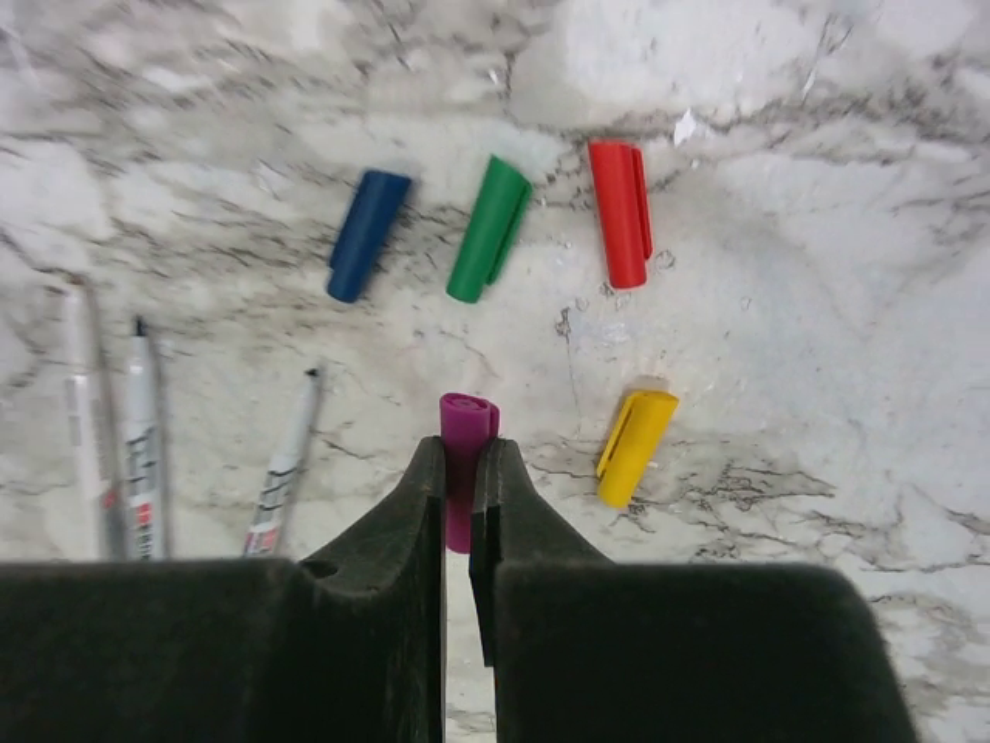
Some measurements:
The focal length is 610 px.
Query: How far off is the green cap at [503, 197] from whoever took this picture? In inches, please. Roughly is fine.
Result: 7
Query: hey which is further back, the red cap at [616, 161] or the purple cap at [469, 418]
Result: red cap
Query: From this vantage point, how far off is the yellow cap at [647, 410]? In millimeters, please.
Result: 190
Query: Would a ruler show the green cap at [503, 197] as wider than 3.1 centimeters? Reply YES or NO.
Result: NO
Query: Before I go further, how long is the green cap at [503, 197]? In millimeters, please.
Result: 40
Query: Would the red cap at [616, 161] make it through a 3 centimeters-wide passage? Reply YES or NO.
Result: YES
